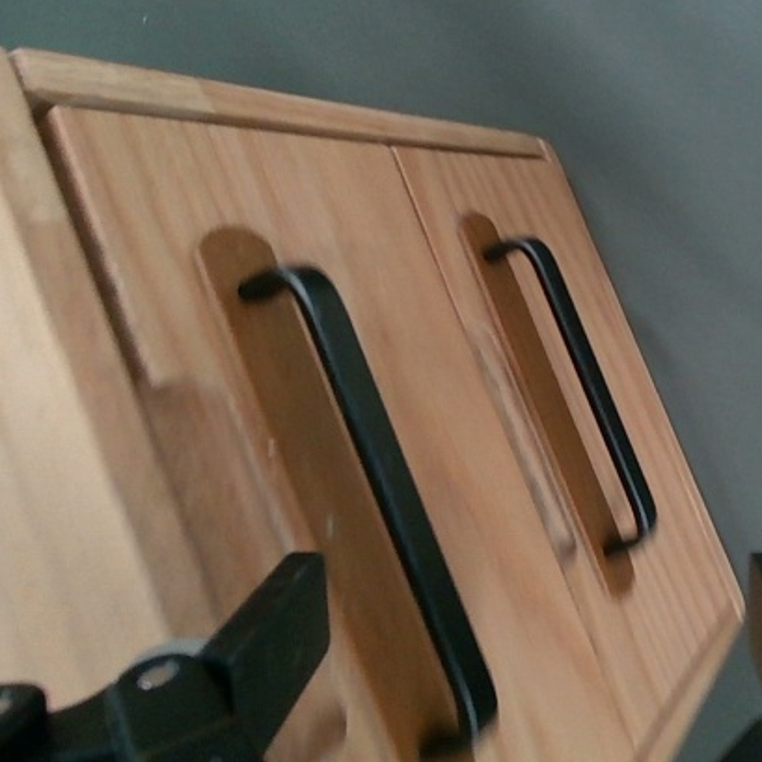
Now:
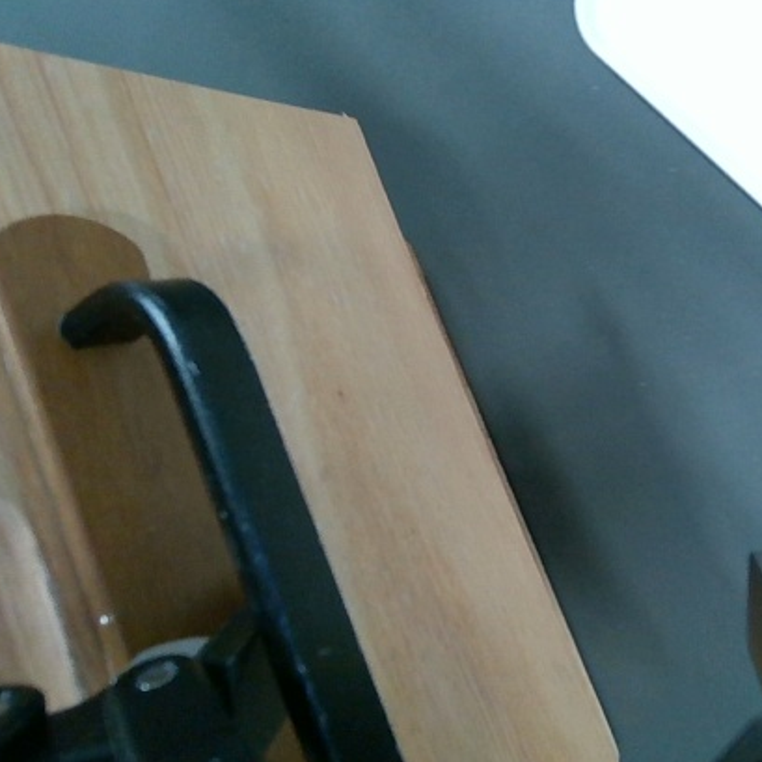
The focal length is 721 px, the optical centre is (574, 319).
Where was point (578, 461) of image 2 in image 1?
[725, 346]
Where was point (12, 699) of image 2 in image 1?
on the gripper
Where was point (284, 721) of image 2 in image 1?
on the gripper
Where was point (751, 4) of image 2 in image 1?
out of view
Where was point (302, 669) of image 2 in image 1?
on the gripper
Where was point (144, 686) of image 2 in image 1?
on the gripper
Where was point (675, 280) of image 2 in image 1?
out of view
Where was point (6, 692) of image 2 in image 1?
on the gripper
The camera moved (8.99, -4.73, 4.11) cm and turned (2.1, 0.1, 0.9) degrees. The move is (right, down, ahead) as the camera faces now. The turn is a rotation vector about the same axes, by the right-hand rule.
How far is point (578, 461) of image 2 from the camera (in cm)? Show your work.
In image 1: (725, 346)
Lens distortion: small
Without the rotation = (725, 346) rotated by (-2.1, -0.1, -0.9) degrees = (725, 370)
Parallax in x = 725 - 578 = 147 px
Pixels from centre = 725 - 574 = 151 px
Depth = (focal length * move right - pixels from centre * move ahead) / parallax = (721 * 8.99 - 151 * 4.11) / 147 = (6481.79 - 620.61) / 147 = 5861.18 / 147 = 39.9 cm
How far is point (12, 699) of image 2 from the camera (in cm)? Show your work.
In image 1: it moves with the camera, so can't triangulate
Estimated depth: about 9.2 cm
